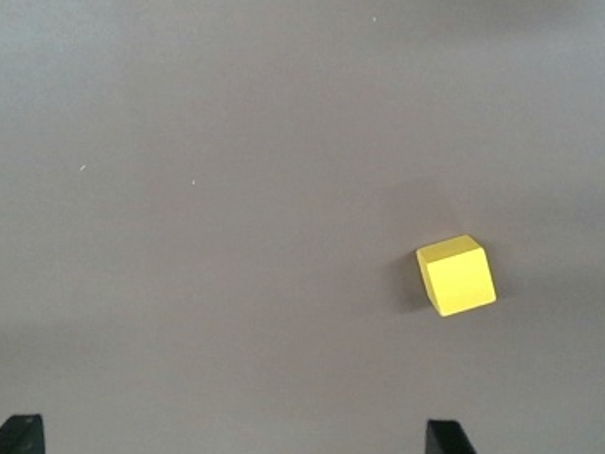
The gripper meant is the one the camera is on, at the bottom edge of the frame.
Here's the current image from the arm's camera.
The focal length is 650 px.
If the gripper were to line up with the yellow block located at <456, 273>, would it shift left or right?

right

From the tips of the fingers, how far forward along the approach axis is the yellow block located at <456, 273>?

about 37.8 cm

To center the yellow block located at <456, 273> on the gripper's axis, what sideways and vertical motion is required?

right 16.0 cm, down 4.6 cm

